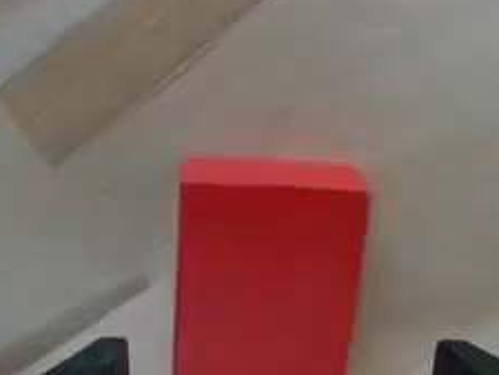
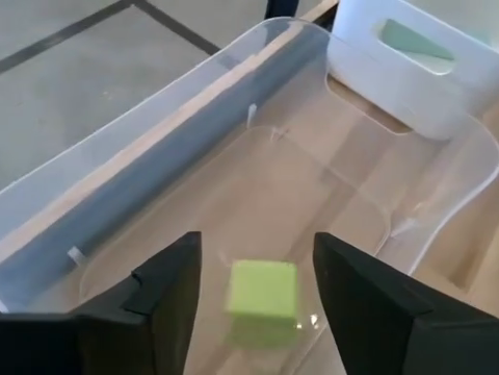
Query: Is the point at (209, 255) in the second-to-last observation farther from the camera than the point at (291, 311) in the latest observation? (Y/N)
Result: N
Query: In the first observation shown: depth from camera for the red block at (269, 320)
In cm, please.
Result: Roughly 11.4 cm
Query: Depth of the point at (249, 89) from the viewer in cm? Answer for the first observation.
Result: Roughly 12.2 cm
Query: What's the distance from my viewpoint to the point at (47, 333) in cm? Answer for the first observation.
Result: Roughly 13.4 cm
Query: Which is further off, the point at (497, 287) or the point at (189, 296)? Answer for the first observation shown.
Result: The point at (497, 287)
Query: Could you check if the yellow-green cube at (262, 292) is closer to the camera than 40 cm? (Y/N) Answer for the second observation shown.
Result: Y
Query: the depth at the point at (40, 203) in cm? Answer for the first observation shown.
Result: Roughly 12.6 cm
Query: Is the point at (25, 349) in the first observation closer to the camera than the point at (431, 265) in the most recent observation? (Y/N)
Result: Y
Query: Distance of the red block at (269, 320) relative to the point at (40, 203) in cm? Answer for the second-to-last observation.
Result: Roughly 4.5 cm
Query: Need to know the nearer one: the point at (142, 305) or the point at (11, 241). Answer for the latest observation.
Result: The point at (142, 305)
